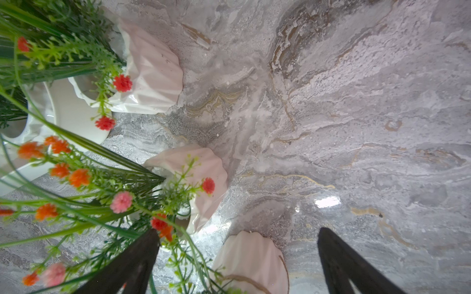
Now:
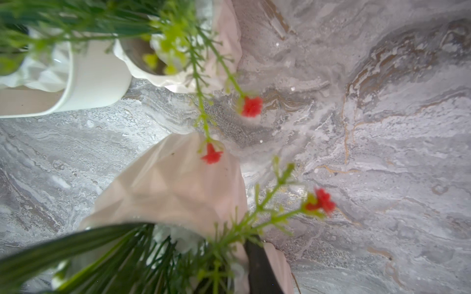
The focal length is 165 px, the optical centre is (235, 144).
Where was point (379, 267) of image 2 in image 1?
[373, 228]
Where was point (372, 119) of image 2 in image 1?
[301, 83]
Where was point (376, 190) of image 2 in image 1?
[333, 146]
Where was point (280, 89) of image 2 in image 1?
[219, 87]
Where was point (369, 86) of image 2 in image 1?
[286, 58]
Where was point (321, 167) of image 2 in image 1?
[275, 141]
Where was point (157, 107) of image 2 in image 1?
[134, 135]
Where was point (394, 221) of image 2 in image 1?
[365, 173]
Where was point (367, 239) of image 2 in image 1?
[347, 200]
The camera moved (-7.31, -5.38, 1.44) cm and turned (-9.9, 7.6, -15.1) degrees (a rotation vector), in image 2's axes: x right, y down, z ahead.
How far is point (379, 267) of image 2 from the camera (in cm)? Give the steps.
Match in image 1: (373, 228)
Lens distortion: small, but non-square pixels can throw off triangulation
Estimated depth ≈ 20.4 cm
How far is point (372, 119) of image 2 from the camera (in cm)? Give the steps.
Match in image 1: (301, 83)
Lens distortion: small
Corrected for the turn = (301, 83) rotated by (9.9, -7.6, 15.1) degrees = (298, 70)
Shift in x = 298 − 372 = -74 px
Pixels from centre = 298 − 235 = 63 px
Depth = (focal length × move right − pixels from centre × move ahead) ÷ shift = (165 × (-7.31) − 63 × 1.44) ÷ (-74) = (-1206.15 − 90.72) ÷ (-74) = -1296.87 ÷ (-74) = 17.5 cm
